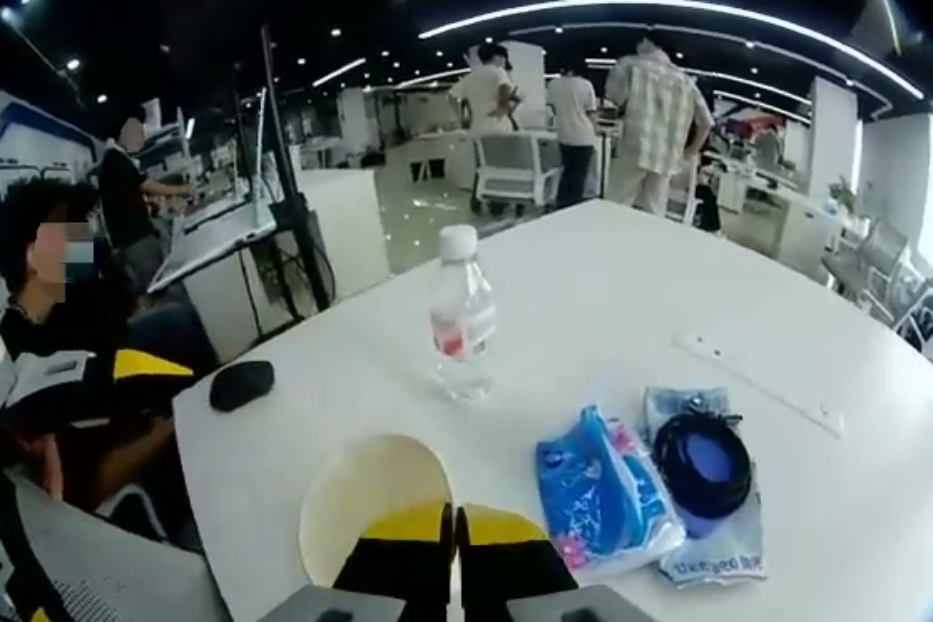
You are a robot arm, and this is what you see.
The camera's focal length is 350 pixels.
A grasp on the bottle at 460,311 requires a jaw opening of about 0.2 ft.
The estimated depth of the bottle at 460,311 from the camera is 1.0 ft.
